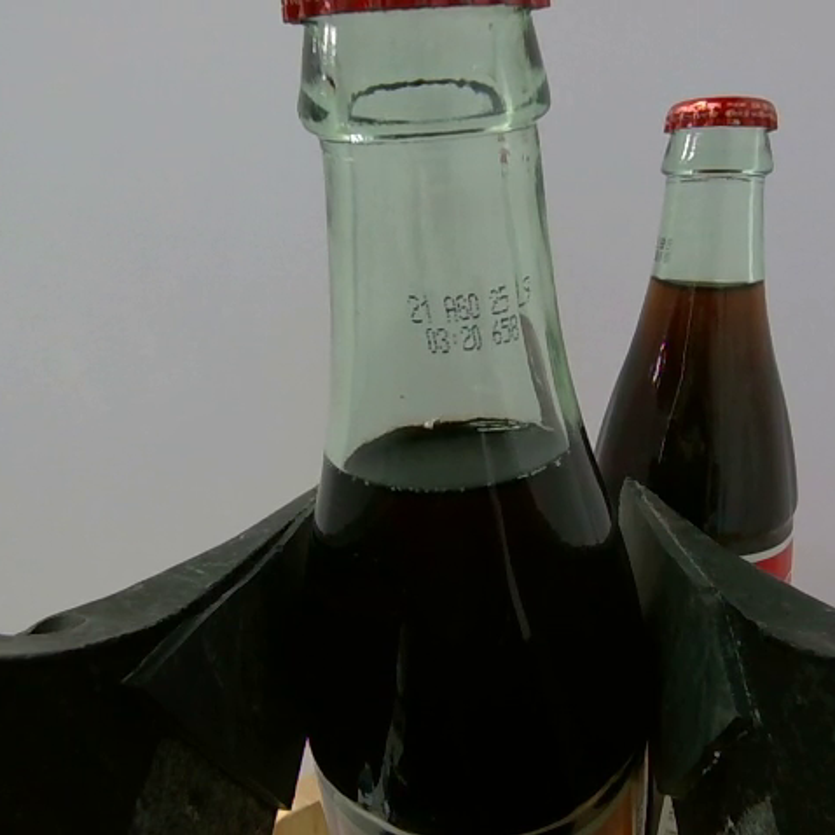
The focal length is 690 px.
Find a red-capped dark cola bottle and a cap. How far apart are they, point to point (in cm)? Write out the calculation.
Red-capped dark cola bottle: at (697, 420), depth: about 19.1 cm
Cap: at (718, 112), depth: about 18.4 cm
Difference in the image plane: about 8.3 cm
Depth difference = 19.1 - 18.4 = 0.7 cm
Total distance = sqrt(difference in the image plane^2 + depth difference^2) = sqrt(8.3^2 + 0.7^2) = 8.3 cm
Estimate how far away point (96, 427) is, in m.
0.405
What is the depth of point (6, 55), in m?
0.362
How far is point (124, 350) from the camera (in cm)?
39.6
